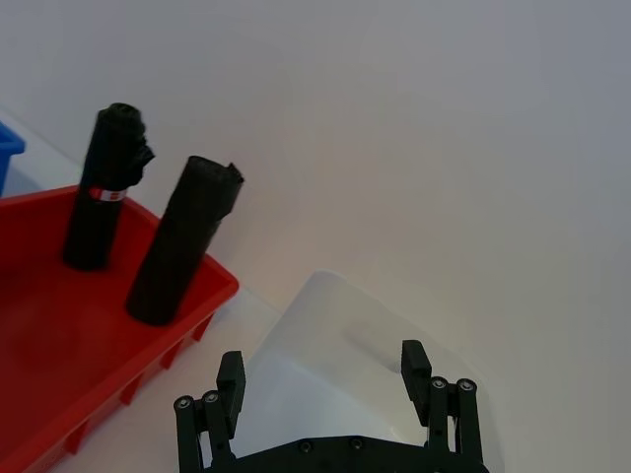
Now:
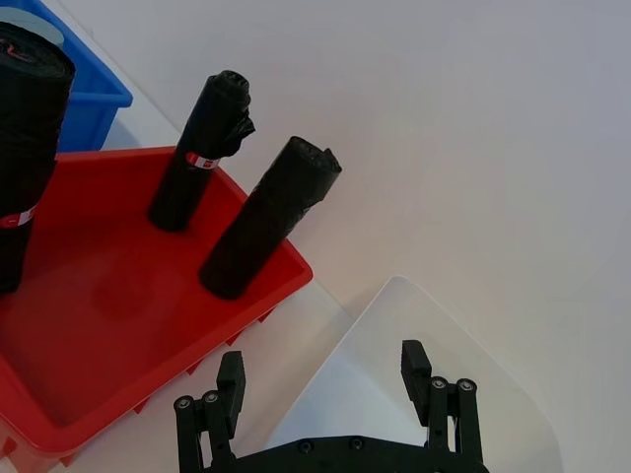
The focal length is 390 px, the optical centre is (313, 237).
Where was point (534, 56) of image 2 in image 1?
[397, 57]
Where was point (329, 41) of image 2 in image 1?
[217, 64]
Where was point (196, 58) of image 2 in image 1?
[89, 95]
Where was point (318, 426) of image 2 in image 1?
[269, 426]
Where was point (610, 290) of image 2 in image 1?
[498, 246]
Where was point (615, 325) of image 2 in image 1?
[508, 276]
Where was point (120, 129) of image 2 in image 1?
[17, 175]
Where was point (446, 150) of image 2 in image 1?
[341, 148]
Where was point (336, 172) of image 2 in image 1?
[239, 184]
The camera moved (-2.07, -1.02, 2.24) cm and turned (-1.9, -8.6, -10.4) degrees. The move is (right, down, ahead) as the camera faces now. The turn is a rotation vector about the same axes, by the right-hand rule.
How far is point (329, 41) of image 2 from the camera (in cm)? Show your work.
In image 1: (217, 64)
Lens distortion: small
With the camera's turn undone = (217, 64) rotated by (1.9, 8.6, 10.4) degrees = (309, 43)
Parallax in x = 309 − 329 = -20 px
Pixels from centre = 309 − 313 = -4 px
Depth = (focal length × move right − pixels from centre × move ahead) / parallax = (390 × (-2.07) − (-4) × 2.24) / (-20) = (-807.3 − (-8.96)) / (-20) = -798.34 / (-20) = 39.9 cm
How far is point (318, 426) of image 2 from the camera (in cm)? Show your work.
In image 1: (269, 426)
Lens distortion: small
With the camera's turn undone = (269, 426) rotated by (1.9, 8.6, 10.4) degrees = (296, 403)
Parallax in y = 403 − 426 = -23 px
Pixels from centre = 403 − 237 = 166 px
Depth = (focal length × move down − pixels from centre × move ahead) / parallax = (390 × (-1.02) − 166 × 2.24) / (-23) = (-397.8 − 371.84) / (-23) = -769.64 / (-23) = 33.5 cm
